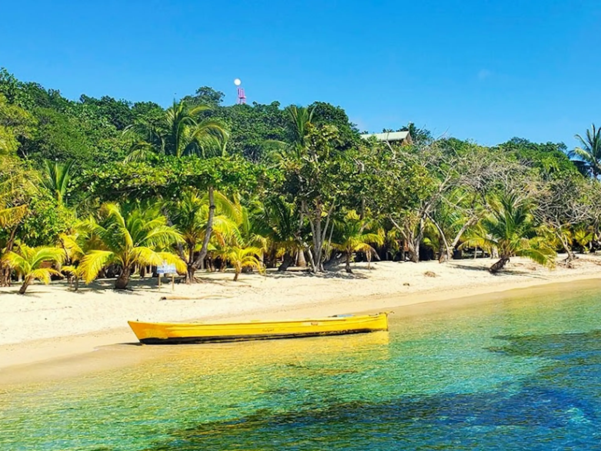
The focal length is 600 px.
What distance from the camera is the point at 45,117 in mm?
43196

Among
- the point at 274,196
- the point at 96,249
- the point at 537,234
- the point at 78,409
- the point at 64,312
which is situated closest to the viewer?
the point at 78,409

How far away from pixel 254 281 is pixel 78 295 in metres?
7.36

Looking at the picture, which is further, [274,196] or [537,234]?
[537,234]

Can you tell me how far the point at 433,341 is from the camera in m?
15.0

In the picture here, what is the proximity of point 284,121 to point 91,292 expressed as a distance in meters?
53.1

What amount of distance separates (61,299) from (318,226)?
475 inches

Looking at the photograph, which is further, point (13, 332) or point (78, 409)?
point (13, 332)

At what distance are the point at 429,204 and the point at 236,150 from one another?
29765 mm

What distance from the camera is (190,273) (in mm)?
23461

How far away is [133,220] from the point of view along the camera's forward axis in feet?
67.1

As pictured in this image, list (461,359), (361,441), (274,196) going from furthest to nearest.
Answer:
(274,196), (461,359), (361,441)

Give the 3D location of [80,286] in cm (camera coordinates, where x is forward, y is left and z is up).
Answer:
(2138, 761, -211)

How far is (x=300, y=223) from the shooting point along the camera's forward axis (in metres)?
27.6

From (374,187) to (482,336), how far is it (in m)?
11.1

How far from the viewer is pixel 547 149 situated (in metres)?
72.9

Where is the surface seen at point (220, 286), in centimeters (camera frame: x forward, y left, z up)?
(2316, 304, -233)

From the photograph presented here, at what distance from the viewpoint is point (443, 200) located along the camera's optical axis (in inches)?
1384

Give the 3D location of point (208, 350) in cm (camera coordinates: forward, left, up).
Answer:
(1433, 216, -295)

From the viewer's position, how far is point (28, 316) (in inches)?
644

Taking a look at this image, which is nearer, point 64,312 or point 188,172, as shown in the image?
point 64,312

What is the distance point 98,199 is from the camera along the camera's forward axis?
24.0 meters

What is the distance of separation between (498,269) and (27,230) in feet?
78.4
